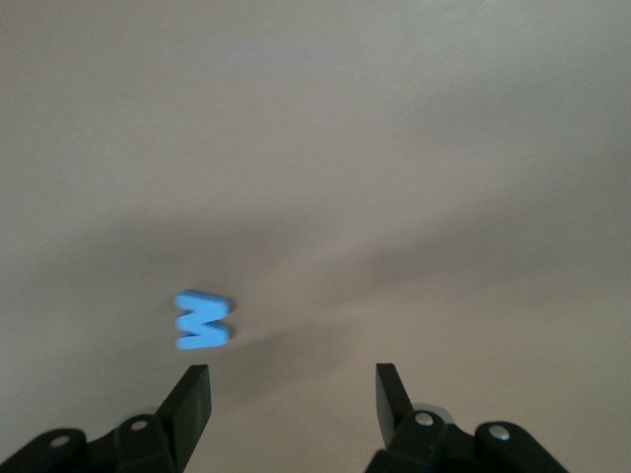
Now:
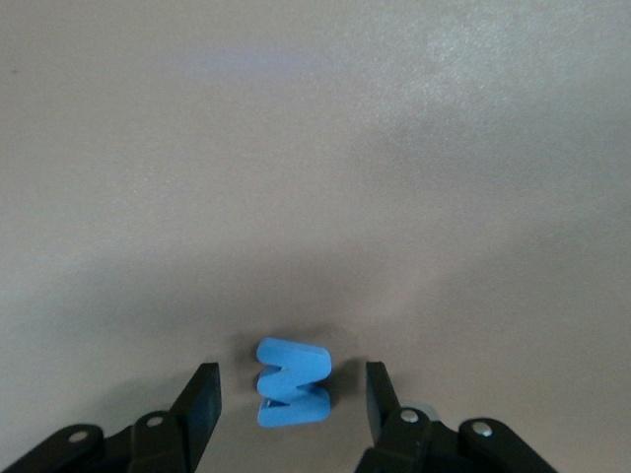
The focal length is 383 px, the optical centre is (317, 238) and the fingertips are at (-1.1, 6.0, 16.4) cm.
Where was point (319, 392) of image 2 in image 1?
[219, 327]
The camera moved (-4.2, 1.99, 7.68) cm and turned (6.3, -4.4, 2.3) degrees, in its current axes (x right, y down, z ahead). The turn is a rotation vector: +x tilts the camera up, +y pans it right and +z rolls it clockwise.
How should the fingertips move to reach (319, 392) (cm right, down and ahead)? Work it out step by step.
In image 1: (219, 327)
Lens distortion: small
With the camera's turn undone = (219, 327) rotated by (-6.3, 4.4, -2.3) degrees = (252, 374)
Disparity in x = 252 - 319 = -67 px
Pixels from centre = 252 - 317 = -65 px
Depth = (focal length * move right - pixels from centre * move ahead) / disparity = (383 * (-4.2) - (-65) * 7.68) / (-67) = (-1608.6 - (-499.2)) / (-67) = -1109.4 / (-67) = 16.6 cm
Right of the camera = (x - centre x) * depth / focal length = (319 - 317) * 16.6 / 383 = 0.1 cm
Down from the camera = (y - centre y) * depth / focal length = (392 - 238) * 16.6 / 383 = 6.7 cm
Offset = (right, down, depth) - fingertips = (0.1, 6.7, 16.6) - (-1.1, 6.0, 16.4) = (1.2, 0.7, 0.2) cm
Is that point where the fingertips would close? yes
